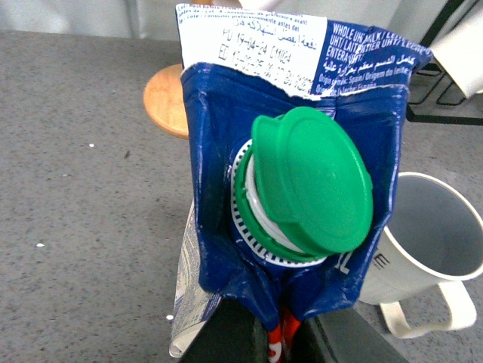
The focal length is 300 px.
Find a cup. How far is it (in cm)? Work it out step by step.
Location: (430, 247)
Edge pixels: (407, 337), (455, 190)
Apparent span = sqrt((455 - 407)^2 + (337 - 190)^2) = 155 px
Physical span ≈ 11.8 cm
Depth = focal length * physical span / apparent span = 300 * 11.8 / 155 = 22.8 cm
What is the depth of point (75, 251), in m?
0.25
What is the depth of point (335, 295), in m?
0.07
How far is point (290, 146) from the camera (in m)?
0.06
